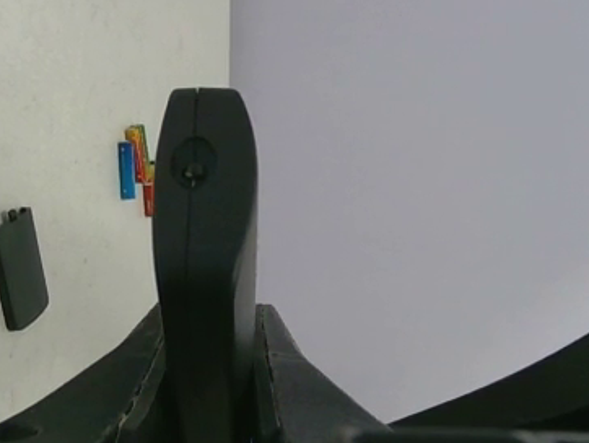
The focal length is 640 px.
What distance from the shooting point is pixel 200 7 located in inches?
29.27

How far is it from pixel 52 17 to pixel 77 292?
0.551 feet

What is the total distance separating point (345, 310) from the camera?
0.85m

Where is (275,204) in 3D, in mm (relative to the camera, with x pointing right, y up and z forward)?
(-27, 23, 884)

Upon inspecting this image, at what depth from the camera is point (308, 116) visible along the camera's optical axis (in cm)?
90.0

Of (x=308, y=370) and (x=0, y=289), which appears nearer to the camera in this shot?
(x=308, y=370)

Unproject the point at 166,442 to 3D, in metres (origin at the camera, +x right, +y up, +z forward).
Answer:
(-0.020, -0.034, 0.096)

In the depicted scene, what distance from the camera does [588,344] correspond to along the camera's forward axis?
0.18 metres

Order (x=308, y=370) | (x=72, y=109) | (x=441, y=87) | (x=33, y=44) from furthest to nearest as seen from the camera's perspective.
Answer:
1. (x=441, y=87)
2. (x=72, y=109)
3. (x=33, y=44)
4. (x=308, y=370)

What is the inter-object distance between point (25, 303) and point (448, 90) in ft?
2.27

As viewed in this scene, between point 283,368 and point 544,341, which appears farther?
point 544,341

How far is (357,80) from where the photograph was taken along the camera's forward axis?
900 mm

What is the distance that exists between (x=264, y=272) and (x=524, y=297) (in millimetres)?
334

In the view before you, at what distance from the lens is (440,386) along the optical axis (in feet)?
2.69

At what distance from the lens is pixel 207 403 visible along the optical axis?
93mm

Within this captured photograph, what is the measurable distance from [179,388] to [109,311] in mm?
379

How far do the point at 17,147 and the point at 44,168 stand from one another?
0.03 m

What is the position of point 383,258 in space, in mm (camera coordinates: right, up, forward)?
(115, -49, 855)

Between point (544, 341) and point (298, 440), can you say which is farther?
point (544, 341)

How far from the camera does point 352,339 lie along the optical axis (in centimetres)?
84.3

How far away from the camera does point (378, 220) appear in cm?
86.5

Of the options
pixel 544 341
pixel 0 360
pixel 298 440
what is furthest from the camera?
pixel 544 341

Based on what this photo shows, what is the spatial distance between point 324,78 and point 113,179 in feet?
1.67
